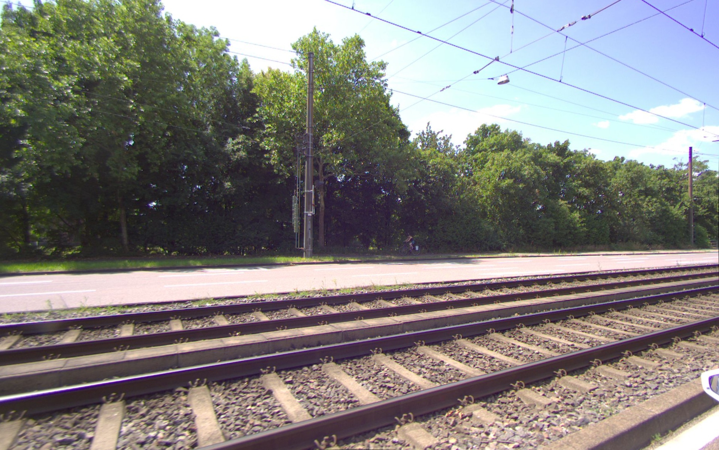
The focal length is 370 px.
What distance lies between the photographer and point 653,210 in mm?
42498

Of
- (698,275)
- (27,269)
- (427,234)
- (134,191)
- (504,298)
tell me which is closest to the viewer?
(504,298)

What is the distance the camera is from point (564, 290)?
874cm

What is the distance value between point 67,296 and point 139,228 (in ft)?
53.5

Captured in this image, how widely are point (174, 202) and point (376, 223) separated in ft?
47.4

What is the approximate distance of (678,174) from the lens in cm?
5103

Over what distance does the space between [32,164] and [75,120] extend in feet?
9.14

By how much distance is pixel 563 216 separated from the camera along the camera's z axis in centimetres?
3556

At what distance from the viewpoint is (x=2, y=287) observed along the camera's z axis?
9.26 metres

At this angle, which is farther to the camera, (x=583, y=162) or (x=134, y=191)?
(x=583, y=162)

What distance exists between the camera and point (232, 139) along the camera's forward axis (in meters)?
23.2

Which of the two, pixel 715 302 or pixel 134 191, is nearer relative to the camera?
pixel 715 302

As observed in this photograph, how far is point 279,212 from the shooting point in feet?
88.6

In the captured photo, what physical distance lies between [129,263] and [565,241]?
3529 cm

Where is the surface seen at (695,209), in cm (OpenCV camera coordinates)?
(4251, -220, 4705)

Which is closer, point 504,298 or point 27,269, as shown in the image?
point 504,298

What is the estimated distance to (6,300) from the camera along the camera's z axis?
24.2 feet

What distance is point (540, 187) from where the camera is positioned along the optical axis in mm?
35114

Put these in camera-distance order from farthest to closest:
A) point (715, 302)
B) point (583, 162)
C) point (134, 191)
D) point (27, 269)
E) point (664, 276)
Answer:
point (583, 162) > point (134, 191) > point (27, 269) > point (664, 276) > point (715, 302)

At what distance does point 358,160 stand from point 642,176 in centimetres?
3492

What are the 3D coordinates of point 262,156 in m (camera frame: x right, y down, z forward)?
(-6.57, -4.49, 24.33)

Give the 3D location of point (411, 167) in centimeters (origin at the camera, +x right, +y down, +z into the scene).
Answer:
(333, -391, 2485)

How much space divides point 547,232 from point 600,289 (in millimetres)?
29203
